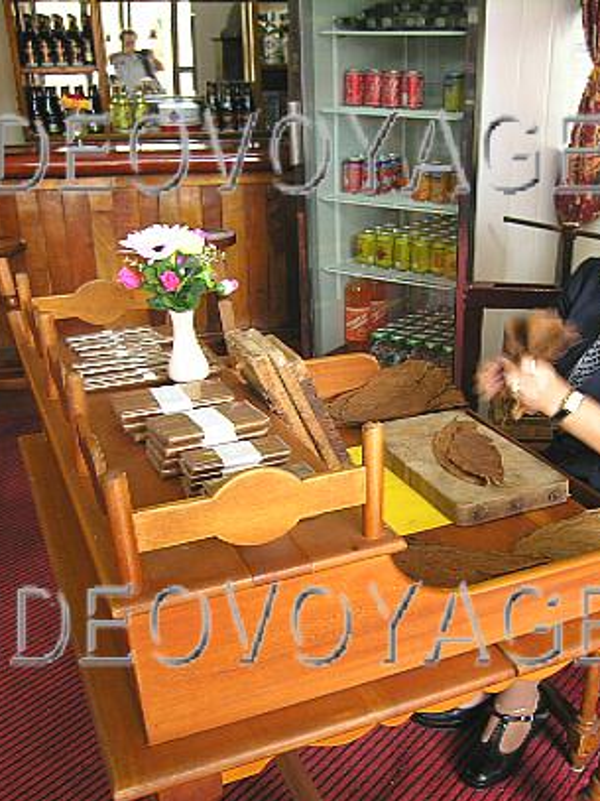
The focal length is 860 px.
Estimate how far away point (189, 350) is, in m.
1.532
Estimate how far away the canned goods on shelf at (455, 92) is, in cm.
311.1
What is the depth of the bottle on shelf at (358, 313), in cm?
365.4
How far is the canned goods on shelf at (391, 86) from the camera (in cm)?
323.6
